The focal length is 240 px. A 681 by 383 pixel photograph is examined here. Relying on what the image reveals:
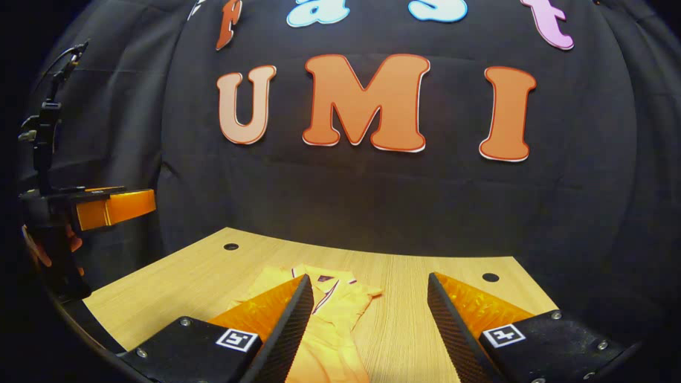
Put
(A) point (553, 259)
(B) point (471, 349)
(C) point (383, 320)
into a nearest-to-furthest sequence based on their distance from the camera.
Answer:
(B) point (471, 349) < (C) point (383, 320) < (A) point (553, 259)

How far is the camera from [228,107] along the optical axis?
70.8 cm

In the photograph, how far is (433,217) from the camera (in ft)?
2.12

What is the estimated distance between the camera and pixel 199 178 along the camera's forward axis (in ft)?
2.52

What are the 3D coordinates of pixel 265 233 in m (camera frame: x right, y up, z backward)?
(-0.279, -0.175, -0.844)

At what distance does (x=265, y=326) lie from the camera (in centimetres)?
8.9

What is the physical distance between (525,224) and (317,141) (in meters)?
0.70

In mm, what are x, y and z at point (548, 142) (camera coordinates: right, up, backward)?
(576, 148, -470)

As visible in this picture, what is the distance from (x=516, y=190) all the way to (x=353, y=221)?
1.630 feet

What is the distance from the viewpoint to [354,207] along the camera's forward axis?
2.308ft

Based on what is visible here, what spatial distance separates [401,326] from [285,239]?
0.56 m

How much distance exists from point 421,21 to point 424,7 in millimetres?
59

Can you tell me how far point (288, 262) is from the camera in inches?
25.23

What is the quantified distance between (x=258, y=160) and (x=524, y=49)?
90.4cm

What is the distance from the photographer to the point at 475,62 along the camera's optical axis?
46.3 cm

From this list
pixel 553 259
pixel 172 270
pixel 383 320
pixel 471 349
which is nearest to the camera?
pixel 471 349

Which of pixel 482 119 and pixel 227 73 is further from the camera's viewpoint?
pixel 227 73

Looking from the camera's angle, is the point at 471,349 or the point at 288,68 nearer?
the point at 471,349

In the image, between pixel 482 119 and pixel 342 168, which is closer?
pixel 482 119

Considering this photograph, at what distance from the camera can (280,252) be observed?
0.70 meters

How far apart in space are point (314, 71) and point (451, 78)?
371 mm

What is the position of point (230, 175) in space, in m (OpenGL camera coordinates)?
(-0.400, 0.058, -0.801)

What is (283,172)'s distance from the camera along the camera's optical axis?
73.0 cm
